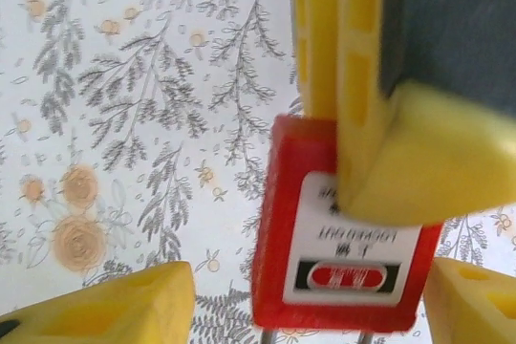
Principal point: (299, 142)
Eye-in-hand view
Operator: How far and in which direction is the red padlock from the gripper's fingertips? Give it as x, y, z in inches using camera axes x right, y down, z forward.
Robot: (0.2, -0.3, -0.7)
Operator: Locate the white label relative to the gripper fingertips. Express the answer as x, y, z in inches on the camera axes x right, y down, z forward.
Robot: (0.3, -0.4, -0.7)
